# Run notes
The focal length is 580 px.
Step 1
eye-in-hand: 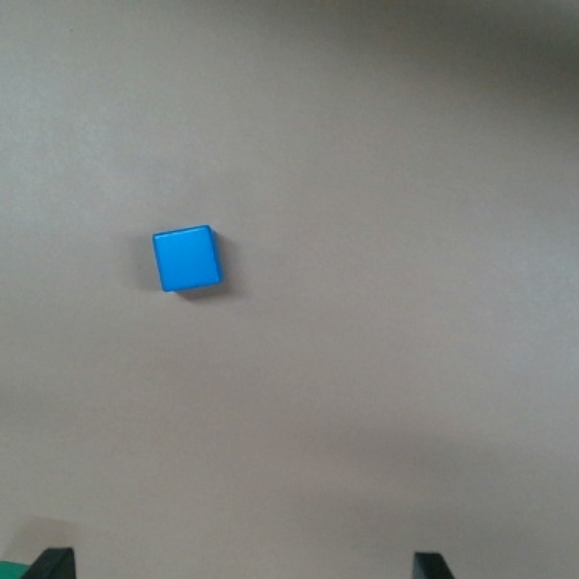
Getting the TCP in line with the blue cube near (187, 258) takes 7.2cm to the left and 10.6cm up.
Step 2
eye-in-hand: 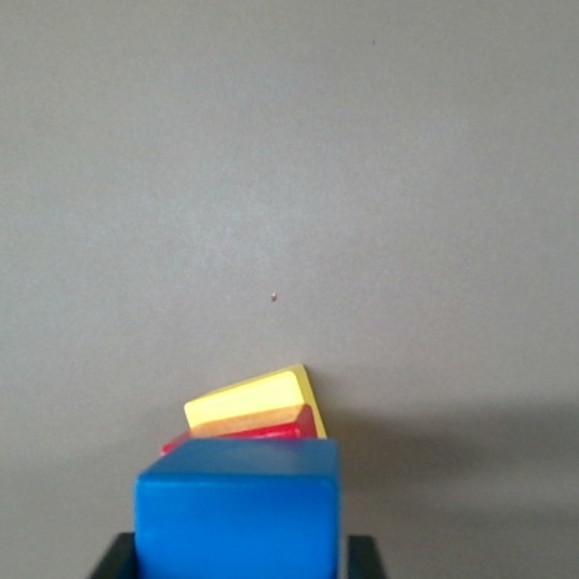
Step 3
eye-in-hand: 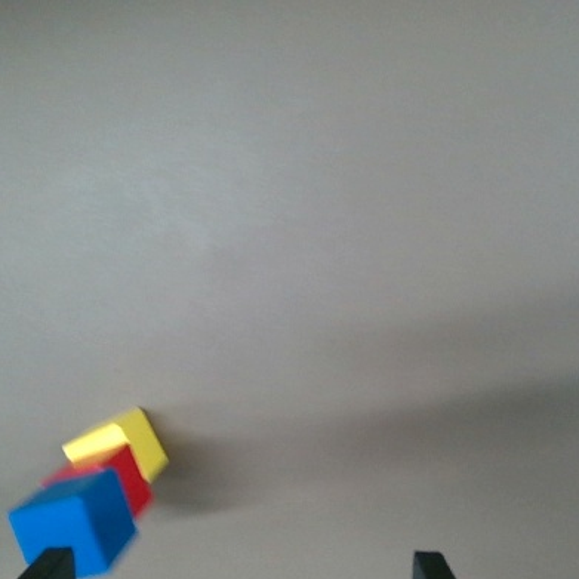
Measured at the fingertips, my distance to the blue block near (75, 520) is 20.4cm.
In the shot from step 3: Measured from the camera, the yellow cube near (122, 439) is 41.9cm away.
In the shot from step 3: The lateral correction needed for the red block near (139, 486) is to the left.
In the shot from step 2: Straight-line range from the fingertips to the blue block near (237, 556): 2.5cm.
